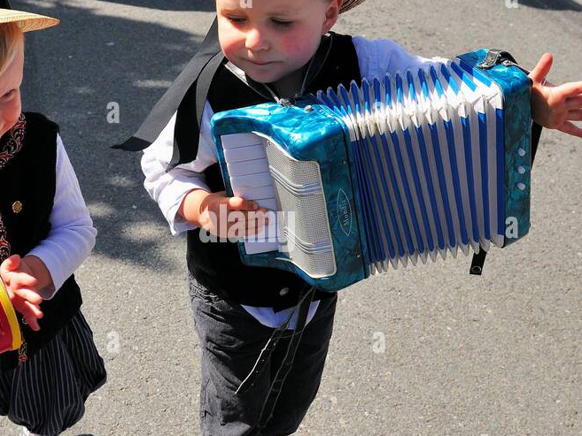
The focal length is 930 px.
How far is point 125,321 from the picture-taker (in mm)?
3655

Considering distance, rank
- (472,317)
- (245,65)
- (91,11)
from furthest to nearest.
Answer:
(91,11)
(472,317)
(245,65)

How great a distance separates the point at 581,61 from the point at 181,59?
2614 mm

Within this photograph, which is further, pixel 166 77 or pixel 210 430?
pixel 166 77

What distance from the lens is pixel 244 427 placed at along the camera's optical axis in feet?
8.30

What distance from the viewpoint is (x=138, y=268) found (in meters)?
3.95

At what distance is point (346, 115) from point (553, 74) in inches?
163

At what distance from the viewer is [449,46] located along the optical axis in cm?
622

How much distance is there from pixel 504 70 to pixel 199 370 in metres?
1.72

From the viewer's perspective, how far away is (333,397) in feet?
11.1

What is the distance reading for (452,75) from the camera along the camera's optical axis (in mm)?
2224

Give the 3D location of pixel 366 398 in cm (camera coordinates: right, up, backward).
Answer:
(28, -66, -340)

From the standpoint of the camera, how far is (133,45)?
19.0 ft

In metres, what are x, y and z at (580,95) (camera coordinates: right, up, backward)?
(0.67, 0.28, -2.20)

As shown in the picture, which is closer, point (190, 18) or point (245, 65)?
point (245, 65)

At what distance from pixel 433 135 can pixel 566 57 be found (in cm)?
441

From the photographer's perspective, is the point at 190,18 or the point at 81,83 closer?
the point at 81,83

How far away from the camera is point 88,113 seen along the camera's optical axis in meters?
4.98

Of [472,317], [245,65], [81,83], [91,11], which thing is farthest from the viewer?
[91,11]

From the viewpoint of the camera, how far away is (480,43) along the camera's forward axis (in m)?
6.35

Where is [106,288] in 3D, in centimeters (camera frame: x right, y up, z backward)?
(-77, -29, -382)

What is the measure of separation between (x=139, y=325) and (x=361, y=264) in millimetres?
1624

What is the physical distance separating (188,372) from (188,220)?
127 cm
